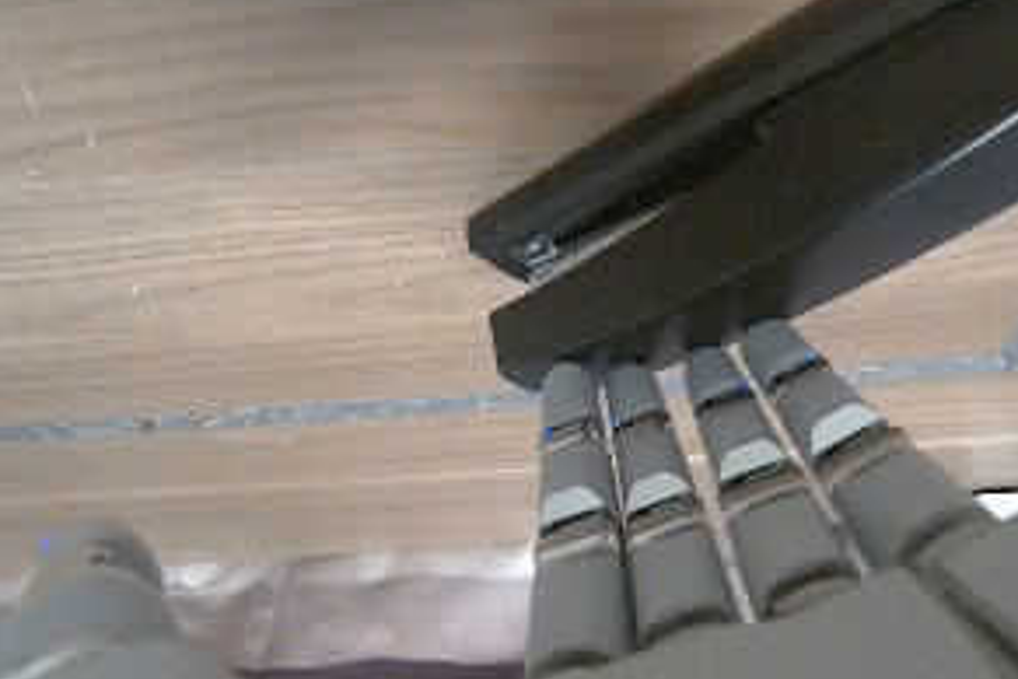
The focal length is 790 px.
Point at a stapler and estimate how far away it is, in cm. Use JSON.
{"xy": [795, 134], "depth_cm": 15.7}
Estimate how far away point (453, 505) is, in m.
0.482
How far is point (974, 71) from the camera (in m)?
0.137
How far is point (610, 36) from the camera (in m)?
0.163
